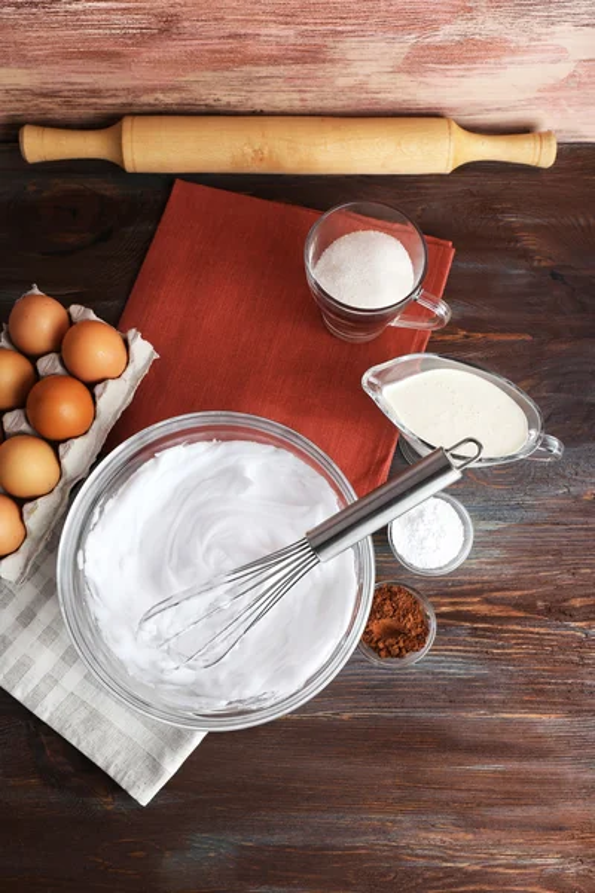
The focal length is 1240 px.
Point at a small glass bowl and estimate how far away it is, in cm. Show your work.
Location: (409, 655)
Opposite edges: (388, 669), (420, 593)
Size in the image = √((420 - 388)² + (669 - 593)²) = 82 px
Real size ≈ 6.1 cm
Depth = focal length × real size / size in the image = 1240 × 6.1 / 82 = 92.2 cm
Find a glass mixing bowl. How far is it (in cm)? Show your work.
Location: (109, 490)
Opposite edges: (180, 725), (207, 413)
Size in the image = √((207 - 180)² + (725 - 413)²) = 313 px
Real size ≈ 22.0 cm
Depth = focal length × real size / size in the image = 1240 × 22.0 / 313 = 87.2 cm
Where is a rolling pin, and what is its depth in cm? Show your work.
Location: (287, 146)
Opposite edges: (20, 137), (555, 146)
Size in the image = √((555 - 20)² + (146 - 137)²) = 535 px
Real size ≈ 40.6 cm
Depth = focal length × real size / size in the image = 1240 × 40.6 / 535 = 94.1 cm
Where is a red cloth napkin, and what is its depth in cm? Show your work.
Location: (258, 329)
Opposite edges: (153, 240), (394, 445)
Size in the image = √((394 - 153)² + (445 - 240)²) = 316 px
Real size ≈ 24.2 cm
Depth = focal length × real size / size in the image = 1240 × 24.2 / 316 = 95.0 cm
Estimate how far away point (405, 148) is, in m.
0.94
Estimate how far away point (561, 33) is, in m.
0.89
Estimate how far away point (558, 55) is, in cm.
90.7
